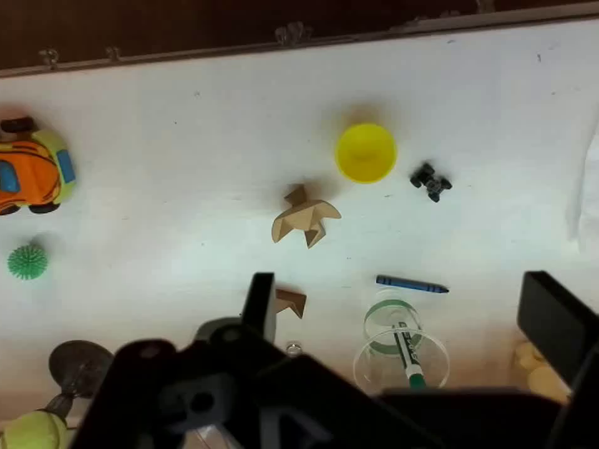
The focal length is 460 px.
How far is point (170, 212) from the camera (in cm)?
51.2
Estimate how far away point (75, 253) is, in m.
0.538
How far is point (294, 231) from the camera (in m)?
0.516
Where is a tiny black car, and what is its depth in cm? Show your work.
Pixel: (432, 183)
Endpoints: (415, 169), (441, 192)
Apparent size = sqrt((441 - 415)**2 + (192 - 169)**2) = 35 px
Physical size ~ 3.6 cm
Depth = focal length * physical size / apparent size = 460 * 3.6 / 35 = 47.3 cm
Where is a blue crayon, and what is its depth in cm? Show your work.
Pixel: (411, 285)
Endpoints: (375, 279), (449, 290)
Apparent size = sqrt((449 - 375)**2 + (290 - 279)**2) = 75 px
Physical size ~ 8.8 cm
Depth = focal length * physical size / apparent size = 460 * 8.8 / 75 = 54.0 cm
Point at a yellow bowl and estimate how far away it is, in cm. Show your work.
Pixel: (367, 153)
Endpoints: (334, 153), (397, 153)
Apparent size = 397 - 334 = 63 px
Physical size ~ 6.1 cm
Depth = focal length * physical size / apparent size = 460 * 6.1 / 63 = 44.5 cm
